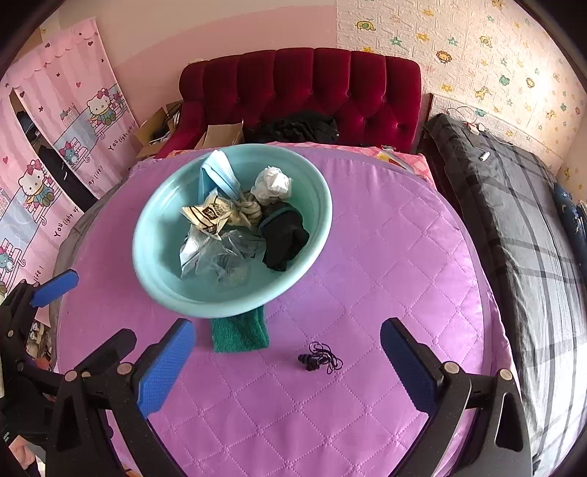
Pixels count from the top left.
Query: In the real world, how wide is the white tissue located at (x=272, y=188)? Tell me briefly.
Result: Around 53 mm across.
